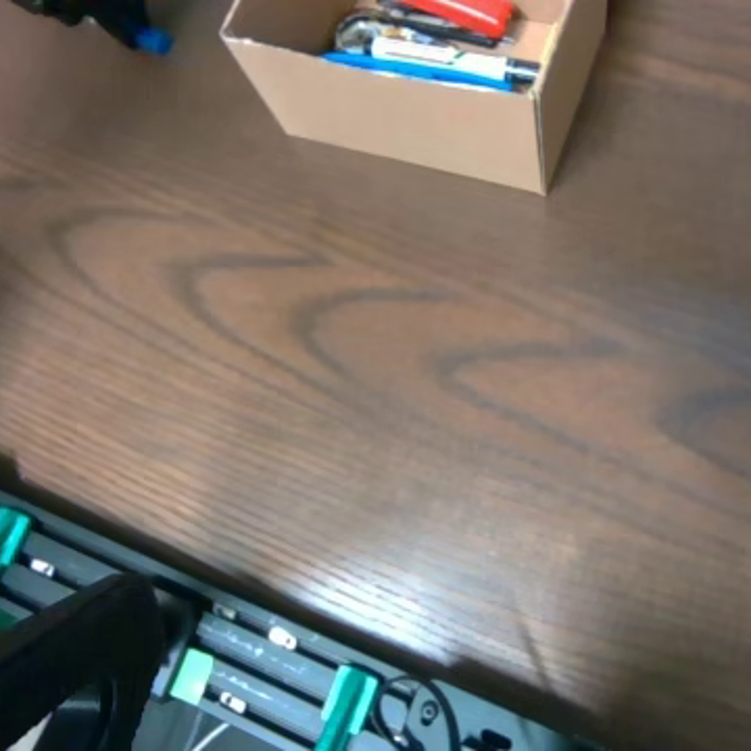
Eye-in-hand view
Looking down the gripper's axis, how far ahead of the tips is the box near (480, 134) in mm? Tell me briefly.
Answer:
339 mm forward.
Estimate how far the box sits to the left or right of the gripper tips. (Unit: mm) Reply in plain English.
Answer:
3 mm to the right to line up with the box.
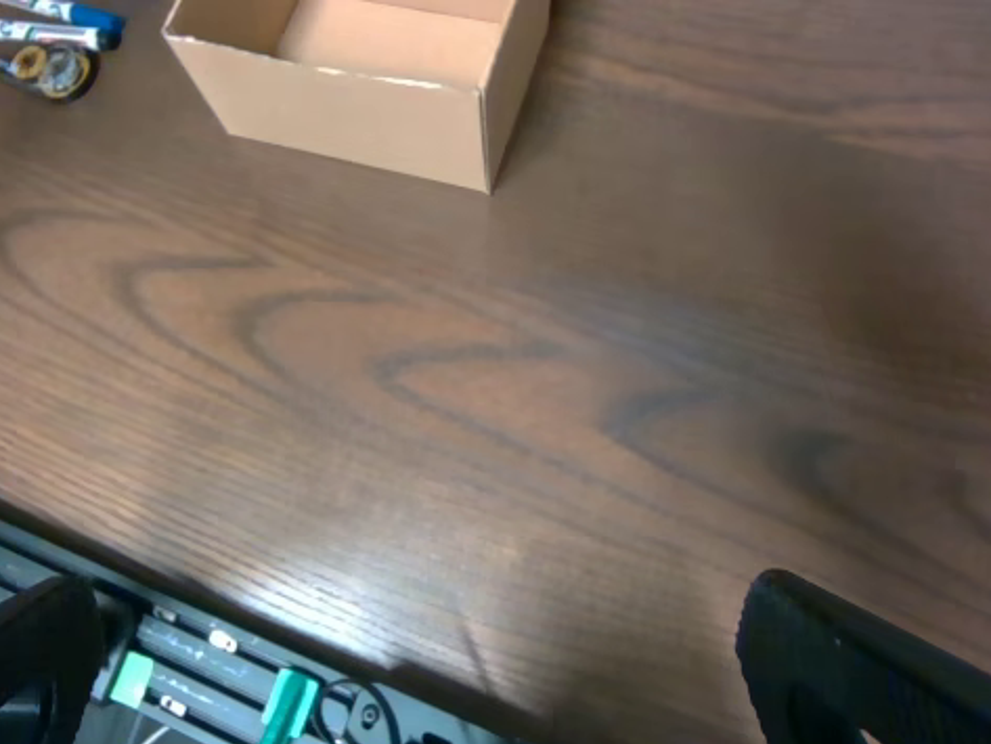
Looking down the gripper's axis, how far ahead of the tips is the box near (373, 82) in mm? Tell me briefly.
Answer:
316 mm forward.
Estimate how far the box sits to the left or right of the gripper tips. (Unit: mm) Reply in plain English.
Answer:
23 mm to the left to line up with the box.
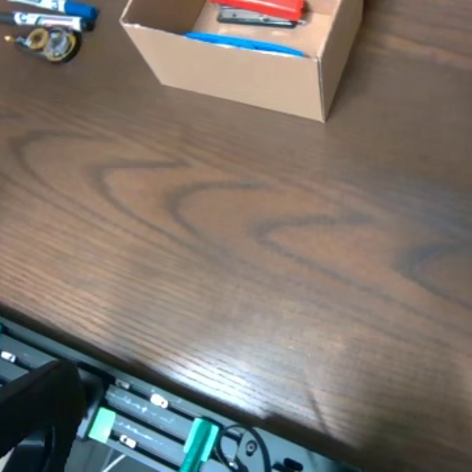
Looking down the gripper's axis, how far ahead of the tips is the box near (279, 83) in mm? Tell me briefly.
Answer:
342 mm forward.
